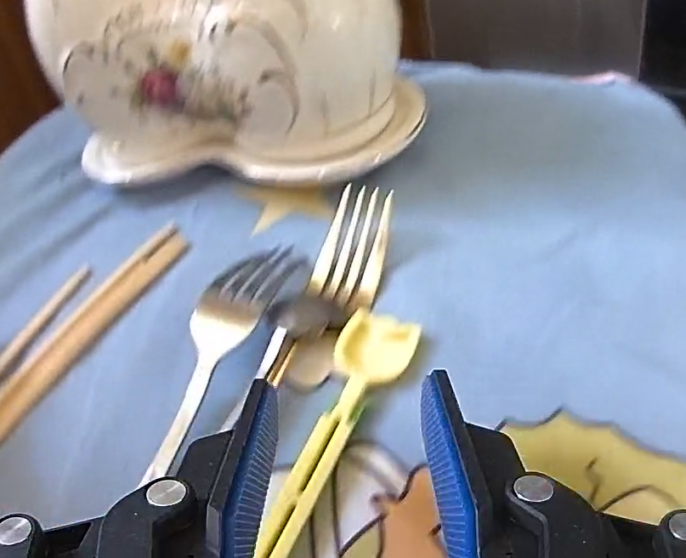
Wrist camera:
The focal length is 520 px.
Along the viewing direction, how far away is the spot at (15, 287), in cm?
That's 22.2 cm.
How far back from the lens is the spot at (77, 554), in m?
I'd say 0.066 m.
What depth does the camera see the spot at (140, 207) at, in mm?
I'd say 246 mm.
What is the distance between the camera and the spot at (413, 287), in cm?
18.5 cm.
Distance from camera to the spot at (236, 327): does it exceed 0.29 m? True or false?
false
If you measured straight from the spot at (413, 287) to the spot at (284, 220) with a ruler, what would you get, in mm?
My estimate is 70 mm.
